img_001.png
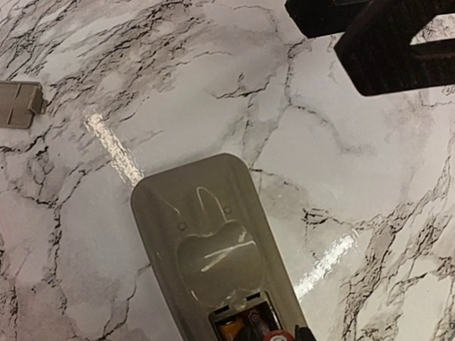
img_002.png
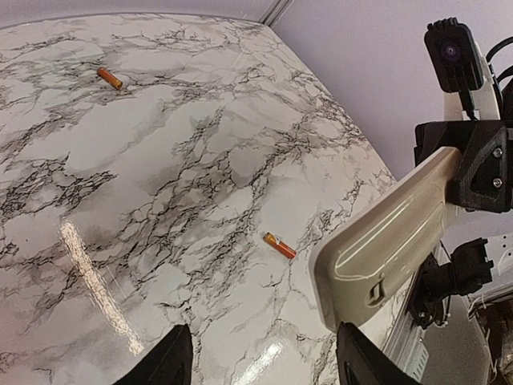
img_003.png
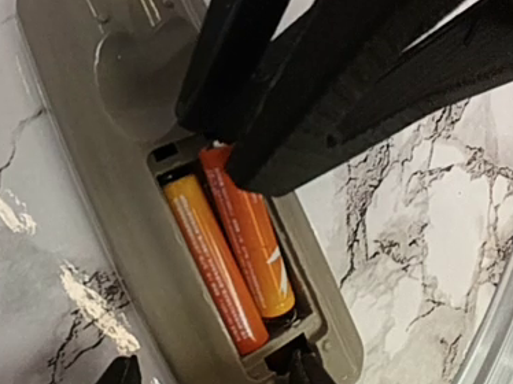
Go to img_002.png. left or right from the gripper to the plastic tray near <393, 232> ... Right.
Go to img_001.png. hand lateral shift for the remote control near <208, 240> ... 24 mm to the left.
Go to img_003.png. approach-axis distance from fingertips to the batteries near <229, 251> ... 19 mm.
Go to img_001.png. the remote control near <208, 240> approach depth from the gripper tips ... 25 mm.
